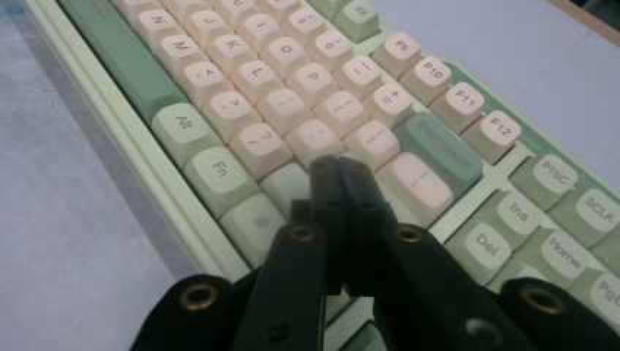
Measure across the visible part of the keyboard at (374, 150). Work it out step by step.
Physical size: about 21.3 cm
Edges: (94, 112), (601, 181)
Size in the image = sqrt((601 - 94)^2 + (181 - 112)^2) = 512 px
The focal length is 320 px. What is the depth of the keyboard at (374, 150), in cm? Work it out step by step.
Distance from the camera = focal length * physical size / size in the image = 320 * 21.3 / 512 = 13.3 cm
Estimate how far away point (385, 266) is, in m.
0.070
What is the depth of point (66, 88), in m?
0.144
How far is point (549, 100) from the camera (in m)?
0.218
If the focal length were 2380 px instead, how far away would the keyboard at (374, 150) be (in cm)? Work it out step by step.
Distance from the camera = focal length * physical size / size in the image = 2380 * 21.3 / 512 = 99.0 cm
